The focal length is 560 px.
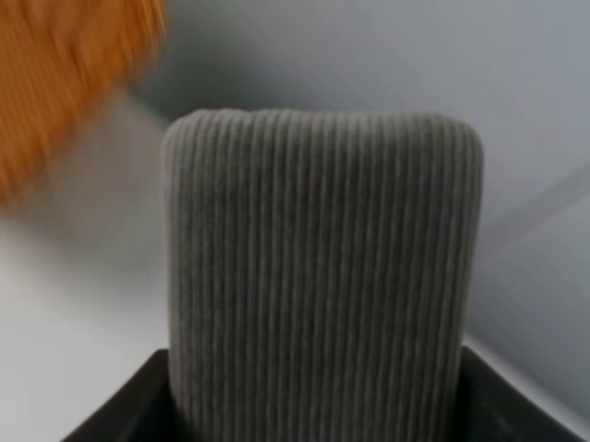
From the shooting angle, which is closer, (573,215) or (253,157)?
(253,157)

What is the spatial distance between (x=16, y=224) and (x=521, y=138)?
395 millimetres

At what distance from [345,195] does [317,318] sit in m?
0.021

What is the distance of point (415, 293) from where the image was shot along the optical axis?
0.093 metres

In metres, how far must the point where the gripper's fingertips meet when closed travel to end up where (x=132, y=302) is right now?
0.314

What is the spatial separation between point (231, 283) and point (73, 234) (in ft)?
1.151

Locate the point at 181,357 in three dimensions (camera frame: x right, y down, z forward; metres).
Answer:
(-0.019, 0.023, 0.095)

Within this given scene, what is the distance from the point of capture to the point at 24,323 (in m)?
0.381

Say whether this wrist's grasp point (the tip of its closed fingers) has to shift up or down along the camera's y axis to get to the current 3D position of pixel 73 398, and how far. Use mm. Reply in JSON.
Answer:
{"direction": "down", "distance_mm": 88}

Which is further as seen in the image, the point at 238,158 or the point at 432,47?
the point at 432,47

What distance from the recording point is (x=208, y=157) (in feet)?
0.290

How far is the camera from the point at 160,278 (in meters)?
0.421

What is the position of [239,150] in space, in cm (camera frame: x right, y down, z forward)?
(-0.9, -1.1, 8.9)

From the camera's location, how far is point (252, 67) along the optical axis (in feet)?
1.623

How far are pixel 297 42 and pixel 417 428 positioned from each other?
424 mm

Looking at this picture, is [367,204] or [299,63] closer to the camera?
[367,204]

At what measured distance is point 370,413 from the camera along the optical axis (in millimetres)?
97

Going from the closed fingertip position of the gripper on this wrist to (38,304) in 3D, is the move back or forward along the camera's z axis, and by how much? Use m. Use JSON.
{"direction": "forward", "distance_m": 0.267}

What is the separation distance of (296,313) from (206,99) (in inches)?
18.01

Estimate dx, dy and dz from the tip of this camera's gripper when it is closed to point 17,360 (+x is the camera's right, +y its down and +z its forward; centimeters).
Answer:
(-18.7, 6.1, 25.3)

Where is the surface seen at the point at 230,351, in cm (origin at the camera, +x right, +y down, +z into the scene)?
(-1.1, 2.2, 9.4)

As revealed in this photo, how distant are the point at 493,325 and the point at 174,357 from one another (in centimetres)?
48.1

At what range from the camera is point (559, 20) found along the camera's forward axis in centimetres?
42.1

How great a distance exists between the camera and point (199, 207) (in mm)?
90

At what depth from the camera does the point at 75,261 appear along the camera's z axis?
1.323ft
